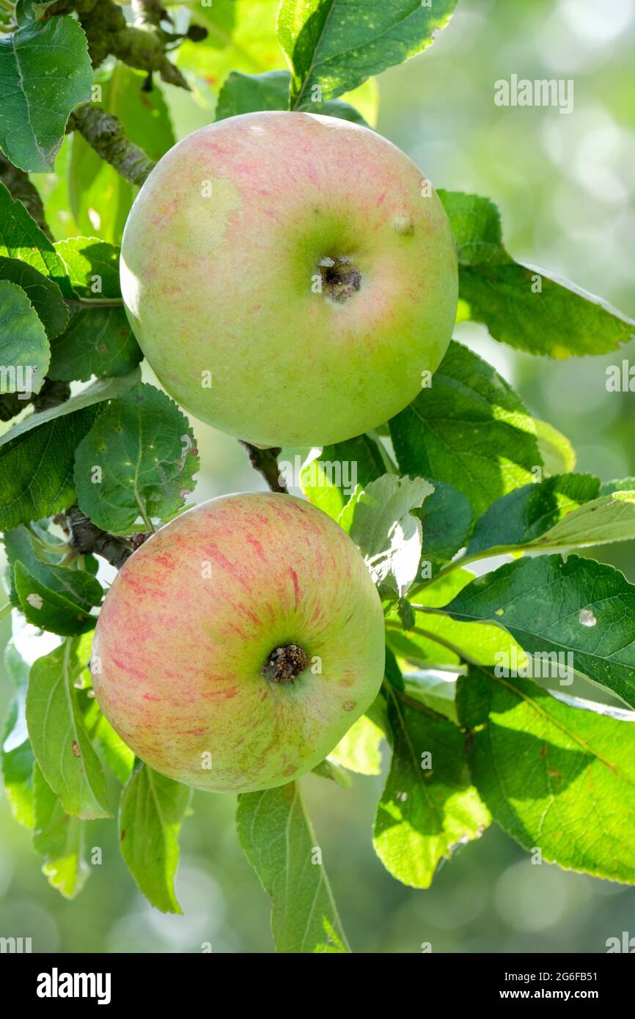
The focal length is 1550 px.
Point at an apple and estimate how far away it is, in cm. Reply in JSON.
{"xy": [289, 276], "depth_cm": 33.8}
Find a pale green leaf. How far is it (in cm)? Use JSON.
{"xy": [290, 870], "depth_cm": 39.5}
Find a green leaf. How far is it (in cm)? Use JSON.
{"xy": [424, 796], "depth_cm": 41.3}
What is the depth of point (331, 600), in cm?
34.7
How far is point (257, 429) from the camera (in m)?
0.35
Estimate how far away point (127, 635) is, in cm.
34.3
